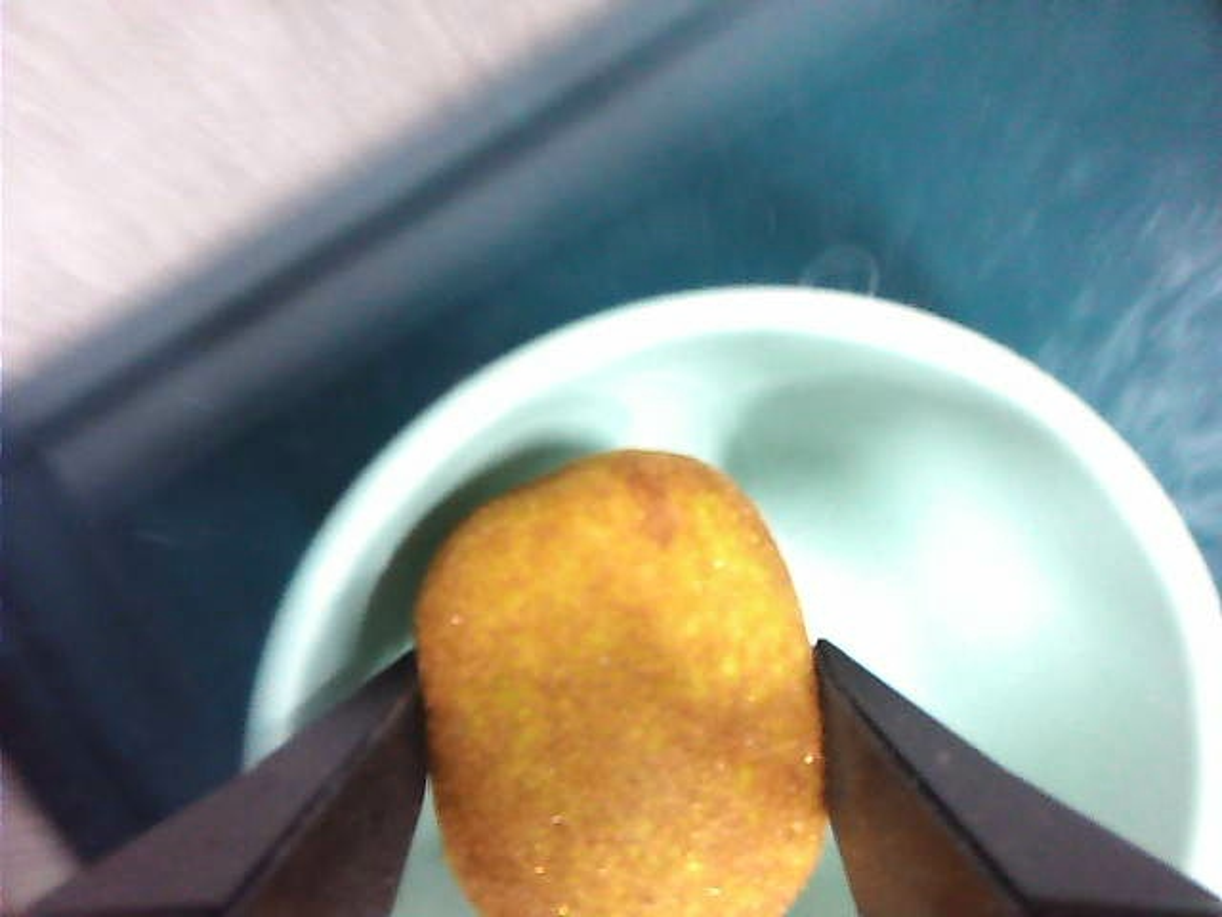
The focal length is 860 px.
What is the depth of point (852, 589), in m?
0.153
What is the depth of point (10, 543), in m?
0.160
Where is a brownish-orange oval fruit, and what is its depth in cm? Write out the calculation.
Position in the image: (621, 686)
Edge pixels: (427, 718), (814, 669)
Span in the image = sqrt((814 - 427)^2 + (718 - 669)^2) = 390 px
True span: about 4.8 cm
Distance = focal length * true span / span in the image = 860 * 4.8 / 390 = 10.6 cm
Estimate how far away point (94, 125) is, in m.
0.159
